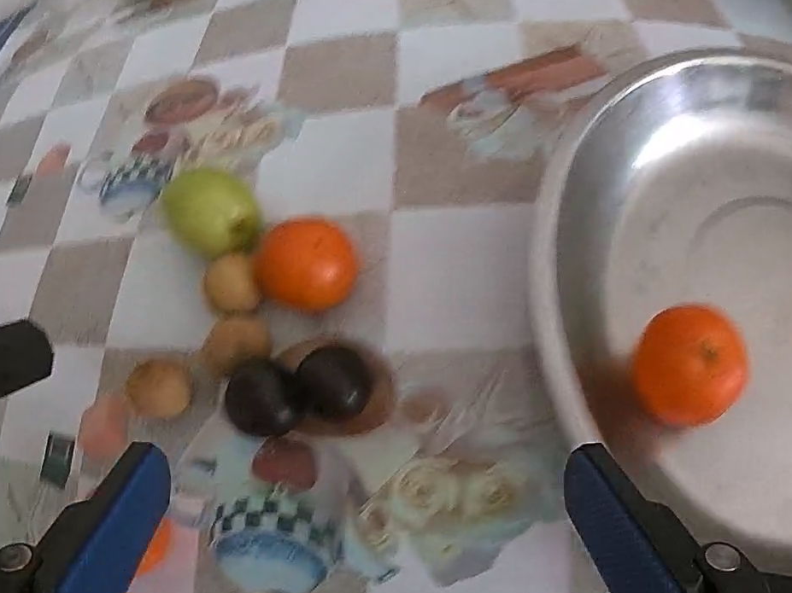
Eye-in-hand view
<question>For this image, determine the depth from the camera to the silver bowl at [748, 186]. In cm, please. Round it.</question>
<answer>approx. 18 cm</answer>
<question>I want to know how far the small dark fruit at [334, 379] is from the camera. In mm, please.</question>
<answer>approx. 172 mm</answer>
